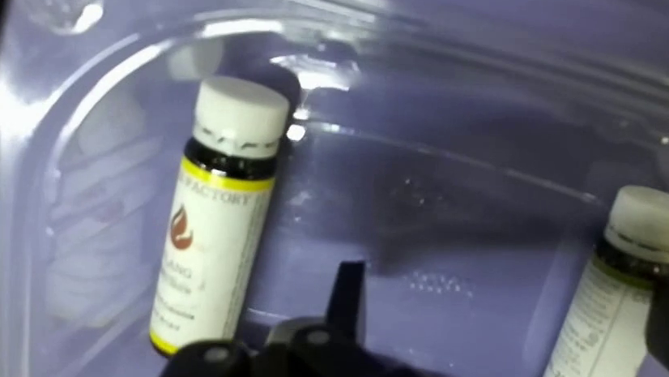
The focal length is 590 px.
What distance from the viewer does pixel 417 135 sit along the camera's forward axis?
0.165 meters

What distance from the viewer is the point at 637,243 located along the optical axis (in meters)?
0.143

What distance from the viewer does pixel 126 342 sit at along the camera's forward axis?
7.87 inches

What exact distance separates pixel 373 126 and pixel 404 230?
0.107 ft

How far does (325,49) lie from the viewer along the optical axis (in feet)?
0.525

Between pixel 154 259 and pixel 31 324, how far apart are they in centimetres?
4.9

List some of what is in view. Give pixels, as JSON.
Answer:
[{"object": "clear container", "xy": [1, 316]}]

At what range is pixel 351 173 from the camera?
171mm

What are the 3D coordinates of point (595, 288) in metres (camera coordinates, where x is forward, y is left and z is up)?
(0.152, -0.070, -0.027)

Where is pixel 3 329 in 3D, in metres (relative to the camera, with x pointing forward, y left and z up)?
(0.203, 0.106, -0.046)

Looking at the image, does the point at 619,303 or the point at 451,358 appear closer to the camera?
the point at 619,303

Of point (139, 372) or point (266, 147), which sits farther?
point (139, 372)

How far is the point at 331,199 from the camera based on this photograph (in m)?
0.175

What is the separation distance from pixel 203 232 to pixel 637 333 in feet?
0.383

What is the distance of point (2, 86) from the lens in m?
0.174

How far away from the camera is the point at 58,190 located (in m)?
0.183
